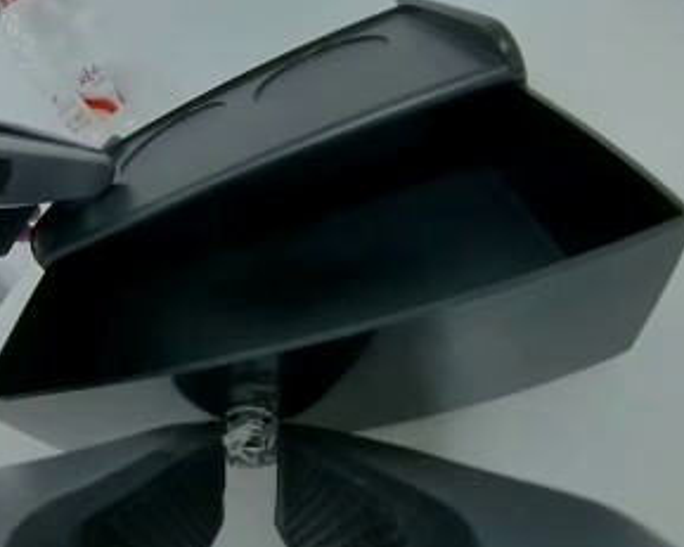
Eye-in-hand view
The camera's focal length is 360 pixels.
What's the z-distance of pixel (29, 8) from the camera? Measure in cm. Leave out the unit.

26.5

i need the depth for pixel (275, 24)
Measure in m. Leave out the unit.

0.362

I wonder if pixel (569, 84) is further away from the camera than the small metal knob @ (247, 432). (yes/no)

Yes

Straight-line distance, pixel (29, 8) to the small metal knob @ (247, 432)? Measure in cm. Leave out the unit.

53.7

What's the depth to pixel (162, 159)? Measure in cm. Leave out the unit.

16.8

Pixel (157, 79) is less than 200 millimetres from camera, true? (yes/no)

No

